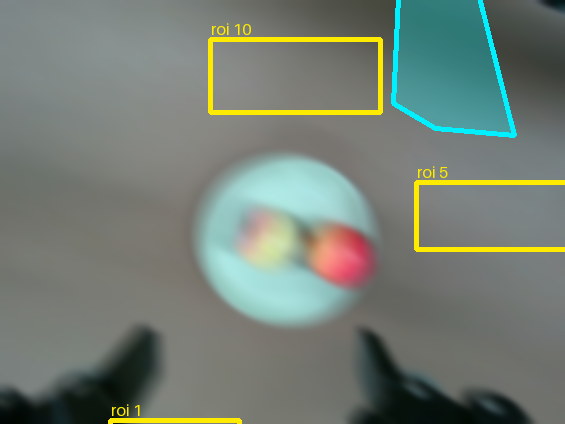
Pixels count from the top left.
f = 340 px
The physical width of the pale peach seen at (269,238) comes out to 7 cm.
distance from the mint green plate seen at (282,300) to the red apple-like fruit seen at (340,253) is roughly 12 cm
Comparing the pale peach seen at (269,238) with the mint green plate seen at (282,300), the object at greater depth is the mint green plate.
